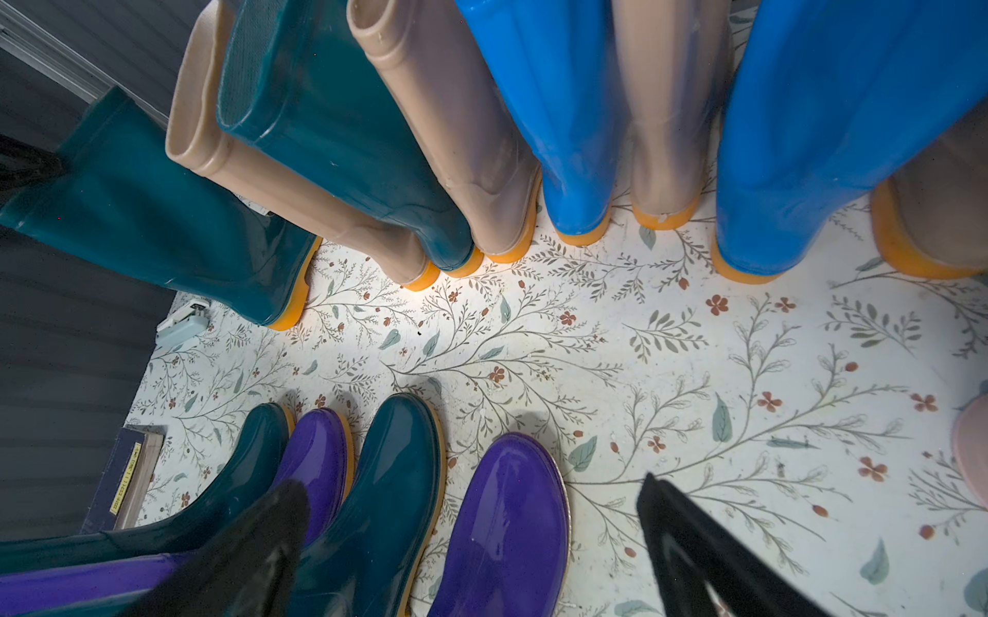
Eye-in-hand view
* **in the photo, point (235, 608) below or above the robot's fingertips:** below
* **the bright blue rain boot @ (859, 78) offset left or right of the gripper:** right: 145 millimeters
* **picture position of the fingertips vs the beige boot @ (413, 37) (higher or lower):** lower
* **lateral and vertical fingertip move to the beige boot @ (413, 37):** left: 34 millimeters, up: 121 millimeters
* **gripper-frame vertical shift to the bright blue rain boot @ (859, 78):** up: 100 millimeters
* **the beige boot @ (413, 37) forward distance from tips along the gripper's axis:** 145 millimeters
